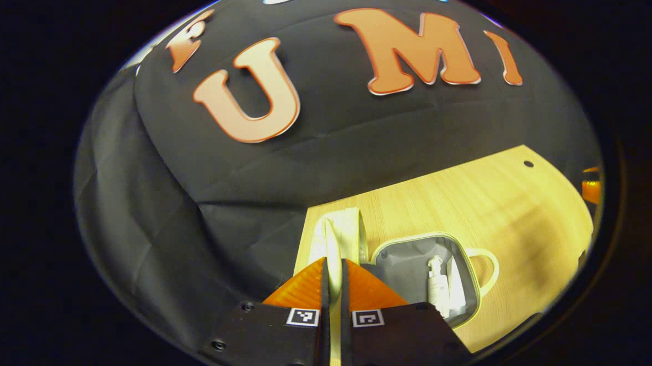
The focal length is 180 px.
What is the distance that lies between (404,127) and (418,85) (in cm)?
15.4

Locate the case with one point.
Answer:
(411,264)

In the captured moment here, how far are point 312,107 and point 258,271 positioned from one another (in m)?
0.962

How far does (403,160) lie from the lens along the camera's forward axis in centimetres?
55.4

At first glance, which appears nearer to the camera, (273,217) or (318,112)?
(318,112)

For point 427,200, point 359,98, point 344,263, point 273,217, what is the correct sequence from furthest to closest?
point 273,217
point 427,200
point 359,98
point 344,263

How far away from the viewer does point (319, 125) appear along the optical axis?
0.476m

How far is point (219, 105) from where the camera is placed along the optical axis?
0.423 metres

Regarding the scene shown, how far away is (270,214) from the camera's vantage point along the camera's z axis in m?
0.765

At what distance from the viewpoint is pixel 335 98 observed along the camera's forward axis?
0.412 meters

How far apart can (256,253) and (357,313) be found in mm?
918

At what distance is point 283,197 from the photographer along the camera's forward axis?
27.40 inches

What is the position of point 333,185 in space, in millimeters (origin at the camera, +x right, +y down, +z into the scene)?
(28, 9, 648)

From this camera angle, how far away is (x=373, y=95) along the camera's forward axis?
39.8 cm

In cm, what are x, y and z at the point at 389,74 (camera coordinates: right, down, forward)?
(15.5, -31.7, 34.8)

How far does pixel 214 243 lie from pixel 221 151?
0.615m

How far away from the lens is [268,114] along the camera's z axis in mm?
447

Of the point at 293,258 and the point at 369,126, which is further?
the point at 293,258
